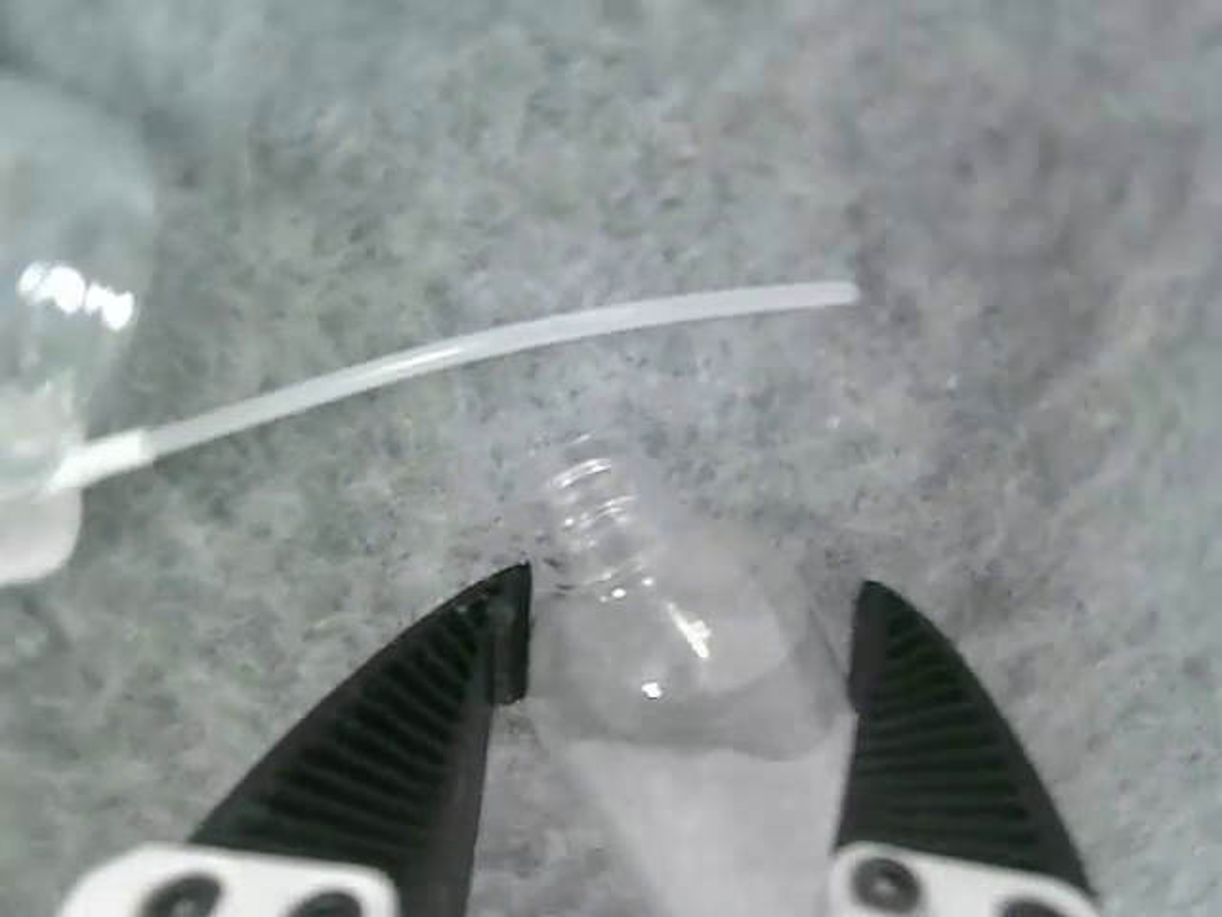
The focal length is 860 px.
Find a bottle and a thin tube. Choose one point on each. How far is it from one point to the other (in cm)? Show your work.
Bottle: pixel (638, 577), depth: about 12.8 cm
Thin tube: pixel (121, 453), depth: about 11.5 cm
Difference across the image: about 7.1 cm
Depth difference = 12.8 - 11.5 = 1.3 cm
Distance = sqrt(difference across the image^2 + depth difference^2) = sqrt(7.1^2 + 1.3^2) = 7.2 cm
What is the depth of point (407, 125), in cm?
10.5
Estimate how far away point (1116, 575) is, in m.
0.15
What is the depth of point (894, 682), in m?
0.11
